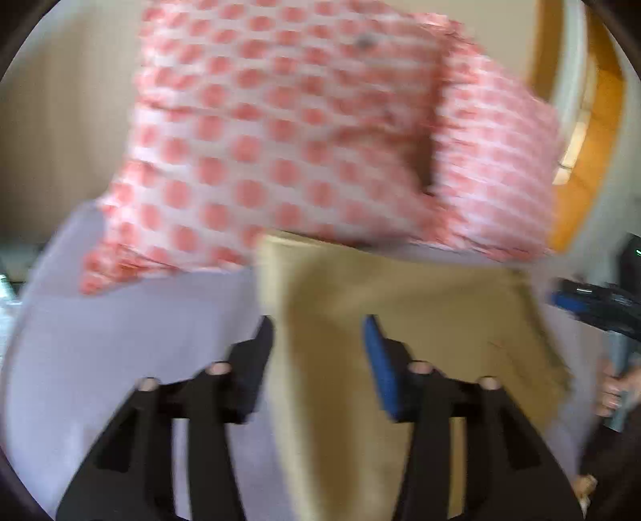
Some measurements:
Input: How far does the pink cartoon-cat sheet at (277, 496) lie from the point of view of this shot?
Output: I can't spot any pink cartoon-cat sheet.
Input: Looking from the camera, how much further away is the spot at pixel (487, 238) than the lavender bed sheet at (140, 341)?
Output: The camera's distance to the spot at pixel (487, 238) is greater than its distance to the lavender bed sheet at (140, 341) by 19.7 centimeters.
Input: distance from camera to the spot at pixel (196, 169)?
Output: The spot at pixel (196, 169) is at a depth of 21.3 centimeters.
Input: How far away from the viewer does the spot at pixel (147, 130) sit?
Output: In camera coordinates, the spot at pixel (147, 130) has a depth of 19.9 centimeters.
